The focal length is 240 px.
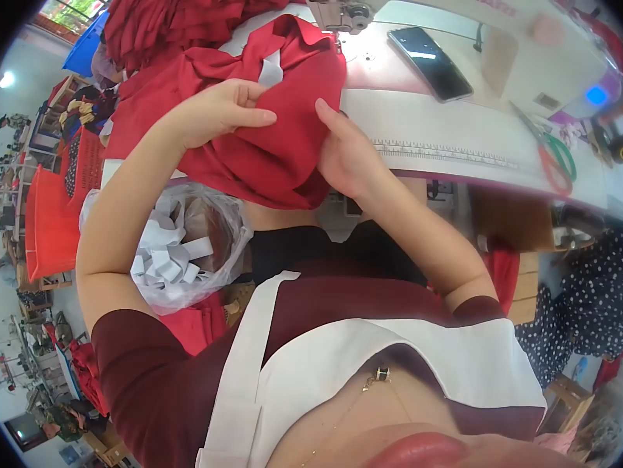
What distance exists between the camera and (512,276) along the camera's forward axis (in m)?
0.48

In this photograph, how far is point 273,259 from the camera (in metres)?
0.58

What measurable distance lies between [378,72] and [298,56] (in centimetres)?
13.1

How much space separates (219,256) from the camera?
531mm

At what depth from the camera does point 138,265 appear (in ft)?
1.38

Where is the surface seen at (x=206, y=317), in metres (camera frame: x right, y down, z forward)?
(-0.219, 0.170, 0.438)

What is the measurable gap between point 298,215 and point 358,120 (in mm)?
283

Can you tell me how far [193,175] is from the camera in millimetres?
343

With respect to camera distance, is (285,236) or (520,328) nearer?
(285,236)

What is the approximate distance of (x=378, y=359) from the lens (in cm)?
16.9

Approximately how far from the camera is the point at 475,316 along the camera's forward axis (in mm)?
242

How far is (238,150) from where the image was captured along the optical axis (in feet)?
0.93

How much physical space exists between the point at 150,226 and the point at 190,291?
0.17 meters

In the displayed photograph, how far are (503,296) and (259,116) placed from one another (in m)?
0.70

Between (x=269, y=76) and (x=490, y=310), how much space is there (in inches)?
17.03

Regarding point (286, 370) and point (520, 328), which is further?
point (520, 328)

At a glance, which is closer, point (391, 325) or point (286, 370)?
point (286, 370)

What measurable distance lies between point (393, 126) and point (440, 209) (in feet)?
2.76

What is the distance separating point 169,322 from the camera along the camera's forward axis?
0.44 metres

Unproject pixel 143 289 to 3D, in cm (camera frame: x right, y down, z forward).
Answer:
(-36.0, 11.3, 41.0)

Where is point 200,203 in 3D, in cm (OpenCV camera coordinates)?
(-25.2, -7.1, 49.7)

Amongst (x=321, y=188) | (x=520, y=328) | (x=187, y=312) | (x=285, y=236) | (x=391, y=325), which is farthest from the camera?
(x=520, y=328)

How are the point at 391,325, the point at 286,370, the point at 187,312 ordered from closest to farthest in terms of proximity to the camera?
the point at 286,370, the point at 391,325, the point at 187,312
